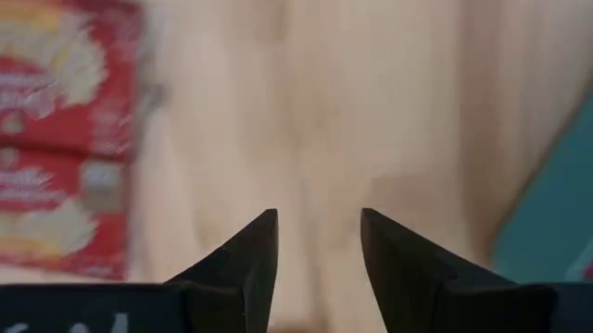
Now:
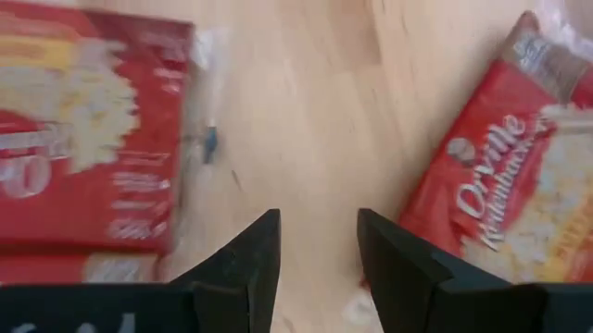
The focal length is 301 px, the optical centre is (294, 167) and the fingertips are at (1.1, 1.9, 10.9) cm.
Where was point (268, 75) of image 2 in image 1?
[199, 44]
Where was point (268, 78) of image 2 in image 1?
[199, 46]
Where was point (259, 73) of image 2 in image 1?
[193, 42]
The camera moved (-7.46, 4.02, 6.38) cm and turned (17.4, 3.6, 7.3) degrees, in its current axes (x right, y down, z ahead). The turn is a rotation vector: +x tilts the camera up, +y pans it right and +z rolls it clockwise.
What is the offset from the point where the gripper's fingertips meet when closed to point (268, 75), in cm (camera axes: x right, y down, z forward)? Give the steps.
In image 1: (199, 44)
Lens distortion: small
Without the rotation = (199, 44) rotated by (-17.4, -3.6, -7.3) degrees = (176, 153)
Shift in x = 176 − 268 = -92 px
Pixels from centre = 176 − 294 = -118 px
Depth = (focal length × move right − pixels from centre × move ahead) / shift = (301 × (-7.46) − (-118) × 6.38) / (-92) = (-2245.46 − (-752.84)) / (-92) = -1492.62 / (-92) = 16.2 cm
Right of the camera = (x − centre x) × depth / focal length = (268 − 294) × 16.2 / 301 = -1.4 cm
Down from the camera = (y − centre y) × depth / focal length = (75 − 167) × 16.2 / 301 = -5.0 cm
Offset = (right, down, depth) − fingertips = (-1.4, -5.0, 16.2) − (1.1, 1.9, 10.9) = (-2.5, -6.9, 5.3) cm
Would closing now pinch that exact spot? no
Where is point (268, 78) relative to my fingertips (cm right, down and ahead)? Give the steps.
In image 1: (199, 46)
Lens distortion: small
Without the rotation = (199, 46) rotated by (-17.4, -3.6, -7.3) degrees = (176, 155)
Shift in x = 176 − 268 = -92 px
Pixels from centre = 176 − 294 = -118 px
Depth = (focal length × move right − pixels from centre × move ahead) / shift = (301 × (-7.46) − (-118) × 6.38) / (-92) = (-2245.46 − (-752.84)) / (-92) = -1492.62 / (-92) = 16.2 cm
Right of the camera = (x − centre x) × depth / focal length = (268 − 294) × 16.2 / 301 = -1.4 cm
Down from the camera = (y − centre y) × depth / focal length = (78 − 167) × 16.2 / 301 = -4.8 cm
Offset = (right, down, depth) − fingertips = (-1.4, -4.8, 16.2) − (1.1, 1.9, 10.9) = (-2.5, -6.7, 5.3) cm
Would closing now pinch that exact spot? no
